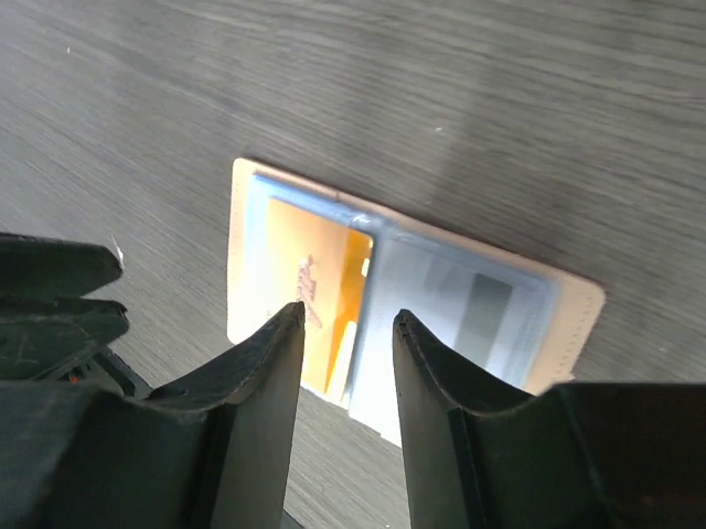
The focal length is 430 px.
[request] Choose one: which is closer to the gripper's fingertips, the holder seen at <578, 311> or the yellow card seen at <314, 265>?
a. the holder
b. the yellow card
[reply] b
[request] Across the image, toward the grey card seen at <469, 309>, which way does the holder seen at <578, 311> need to go? Left or right?
a. right
b. left
[reply] b
